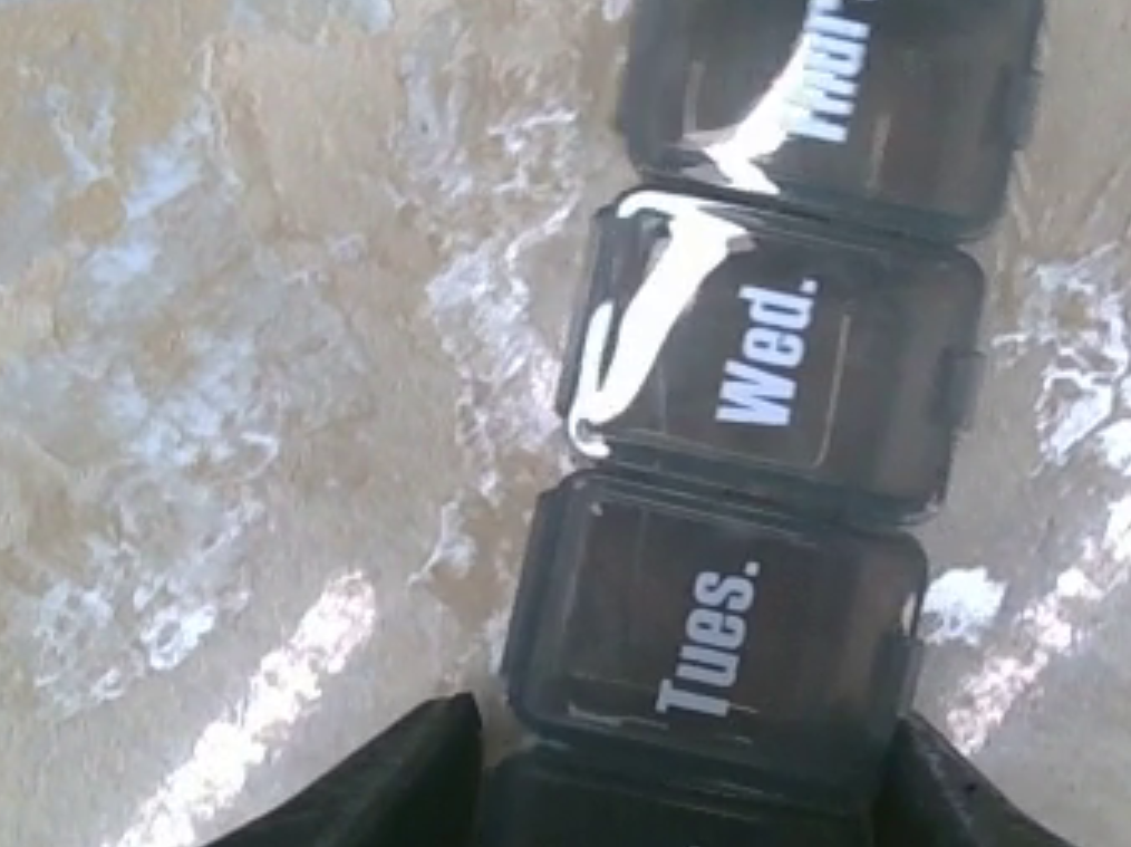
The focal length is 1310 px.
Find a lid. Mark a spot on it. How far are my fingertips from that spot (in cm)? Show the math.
Where the fingertips would meet: pixel (672, 752), depth ≈ 14.8 cm
Lid: pixel (844, 75), depth ≈ 12.8 cm
Forward = object depth - fingertip depth = 12.8 - 14.8 = -2.0 cm
Right of the fingertips ≈ 1.8 cm
Down from the fingertips ≈ -7.0 cm
Total distance = √(forward² + right² + down²) = √((-2.0)² + 1.8² + (-7.0)²) = 7.5 cm
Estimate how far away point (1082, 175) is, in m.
0.151
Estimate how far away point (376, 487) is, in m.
0.151
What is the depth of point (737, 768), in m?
0.129
